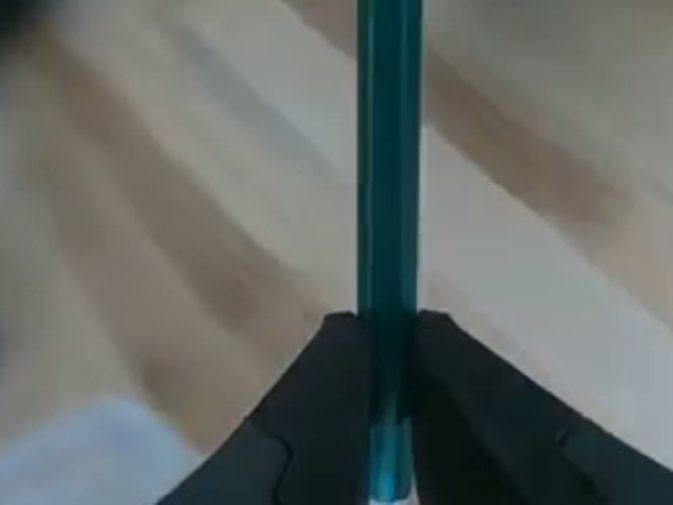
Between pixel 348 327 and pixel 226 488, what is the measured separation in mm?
39

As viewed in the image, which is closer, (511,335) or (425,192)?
(511,335)

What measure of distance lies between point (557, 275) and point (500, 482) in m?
0.269

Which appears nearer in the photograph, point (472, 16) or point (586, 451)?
point (586, 451)

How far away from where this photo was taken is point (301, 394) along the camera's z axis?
0.081 m

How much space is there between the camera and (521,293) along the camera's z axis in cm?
33.5

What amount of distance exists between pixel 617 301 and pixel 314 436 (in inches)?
10.65

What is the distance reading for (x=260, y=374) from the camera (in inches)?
14.12

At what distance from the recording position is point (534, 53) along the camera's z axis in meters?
0.381

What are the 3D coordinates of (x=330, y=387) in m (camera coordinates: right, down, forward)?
(-0.001, 0.013, 0.083)

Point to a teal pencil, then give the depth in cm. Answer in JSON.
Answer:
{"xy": [386, 37], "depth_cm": 9.5}

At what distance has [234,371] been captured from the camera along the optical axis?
36.4cm

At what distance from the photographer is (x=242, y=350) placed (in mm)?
366

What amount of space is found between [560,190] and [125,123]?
23.6cm

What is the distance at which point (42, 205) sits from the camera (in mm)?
446

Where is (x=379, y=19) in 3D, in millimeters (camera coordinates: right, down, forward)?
(5, -27, 94)

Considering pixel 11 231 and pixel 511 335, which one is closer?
pixel 511 335

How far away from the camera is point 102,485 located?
0.360 metres
